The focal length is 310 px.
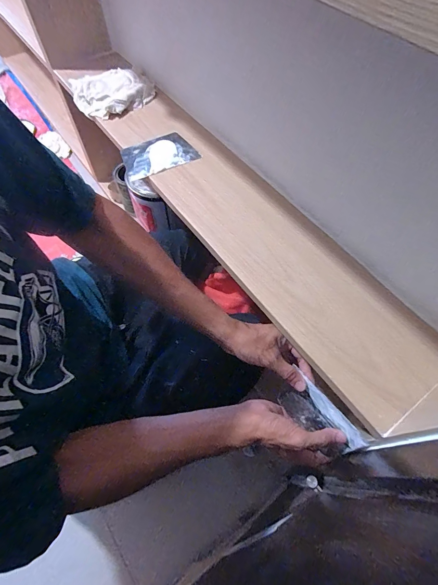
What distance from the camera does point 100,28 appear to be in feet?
2.35

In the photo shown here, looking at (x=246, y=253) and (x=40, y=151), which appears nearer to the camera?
(x=40, y=151)

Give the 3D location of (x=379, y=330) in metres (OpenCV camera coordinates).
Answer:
(0.214, 0.050, 0.413)

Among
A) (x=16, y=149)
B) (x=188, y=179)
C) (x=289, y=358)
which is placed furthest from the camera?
(x=188, y=179)

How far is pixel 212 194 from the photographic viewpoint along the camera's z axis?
1.768 feet

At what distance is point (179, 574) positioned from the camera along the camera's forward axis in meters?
0.57

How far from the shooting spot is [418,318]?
0.42 m

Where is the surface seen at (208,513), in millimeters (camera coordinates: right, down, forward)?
(-22, 450, 631)

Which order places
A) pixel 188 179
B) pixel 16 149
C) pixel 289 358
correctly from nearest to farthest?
pixel 16 149 → pixel 289 358 → pixel 188 179

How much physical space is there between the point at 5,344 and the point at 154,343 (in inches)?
13.34

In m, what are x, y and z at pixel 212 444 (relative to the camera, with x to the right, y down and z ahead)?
(-0.008, 0.193, 0.394)

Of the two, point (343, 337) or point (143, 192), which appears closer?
point (343, 337)

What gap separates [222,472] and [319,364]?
1.461ft

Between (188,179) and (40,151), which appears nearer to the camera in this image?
(40,151)

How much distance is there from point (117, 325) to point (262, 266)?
302mm

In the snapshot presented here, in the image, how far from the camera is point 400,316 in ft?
1.40

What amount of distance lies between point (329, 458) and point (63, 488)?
357 millimetres

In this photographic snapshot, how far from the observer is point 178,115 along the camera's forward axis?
639mm

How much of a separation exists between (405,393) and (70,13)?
98.8 cm

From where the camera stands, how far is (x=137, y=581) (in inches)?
23.47

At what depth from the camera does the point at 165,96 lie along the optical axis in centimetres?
67.7

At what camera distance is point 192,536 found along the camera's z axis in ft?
2.00

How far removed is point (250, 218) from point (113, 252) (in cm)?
23.2
